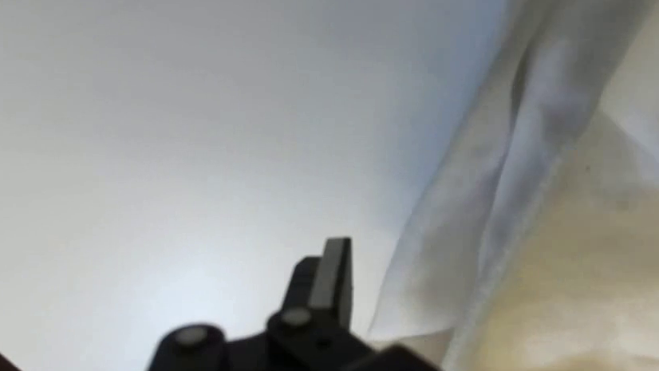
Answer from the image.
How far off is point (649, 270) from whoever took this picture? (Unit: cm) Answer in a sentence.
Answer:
That's 21 centimetres.
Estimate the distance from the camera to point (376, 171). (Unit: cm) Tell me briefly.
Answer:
22 centimetres, roughly.
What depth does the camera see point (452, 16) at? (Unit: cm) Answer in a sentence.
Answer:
Point (452, 16) sits about 19 centimetres away.
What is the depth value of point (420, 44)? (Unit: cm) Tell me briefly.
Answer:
Depth: 19 centimetres.
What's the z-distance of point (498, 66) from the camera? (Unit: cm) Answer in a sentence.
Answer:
I'd estimate 19 centimetres.
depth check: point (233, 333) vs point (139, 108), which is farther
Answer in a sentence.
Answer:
That's point (233, 333).
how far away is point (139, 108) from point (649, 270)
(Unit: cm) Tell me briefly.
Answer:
roughly 20 centimetres
